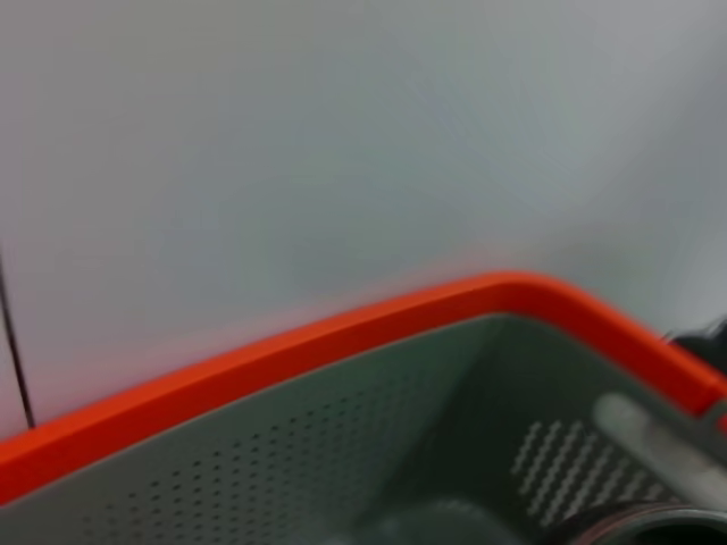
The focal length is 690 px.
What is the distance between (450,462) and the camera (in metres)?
0.458

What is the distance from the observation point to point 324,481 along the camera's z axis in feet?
1.314

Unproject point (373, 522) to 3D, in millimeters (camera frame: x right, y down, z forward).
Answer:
(11, 163, 461)

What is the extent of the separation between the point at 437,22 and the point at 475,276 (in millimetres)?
153

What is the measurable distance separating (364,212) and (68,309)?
12.9 centimetres

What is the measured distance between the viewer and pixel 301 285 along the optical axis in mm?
317

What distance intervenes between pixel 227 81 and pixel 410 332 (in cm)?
17.6

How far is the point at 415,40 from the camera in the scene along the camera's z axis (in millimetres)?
268

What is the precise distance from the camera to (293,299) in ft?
1.048

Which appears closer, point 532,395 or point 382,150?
point 382,150

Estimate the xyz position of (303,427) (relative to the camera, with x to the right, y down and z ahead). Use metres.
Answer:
(-0.027, 0.078, 0.357)

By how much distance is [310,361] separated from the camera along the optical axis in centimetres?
33.0

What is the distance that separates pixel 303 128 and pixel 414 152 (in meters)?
0.062

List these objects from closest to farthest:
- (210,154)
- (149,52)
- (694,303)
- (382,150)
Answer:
(149,52) → (210,154) → (382,150) → (694,303)

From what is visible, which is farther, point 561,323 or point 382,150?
point 561,323

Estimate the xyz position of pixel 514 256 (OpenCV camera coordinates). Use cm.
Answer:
(9.2, -1.2, 40.5)

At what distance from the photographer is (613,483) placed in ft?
1.270

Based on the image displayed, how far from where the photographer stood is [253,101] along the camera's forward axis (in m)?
0.244

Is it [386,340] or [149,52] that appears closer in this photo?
[149,52]

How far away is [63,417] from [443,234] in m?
0.195

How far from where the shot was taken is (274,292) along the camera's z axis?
310 millimetres

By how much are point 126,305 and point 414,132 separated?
138 mm

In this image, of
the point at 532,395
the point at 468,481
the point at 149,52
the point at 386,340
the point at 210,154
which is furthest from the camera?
the point at 468,481
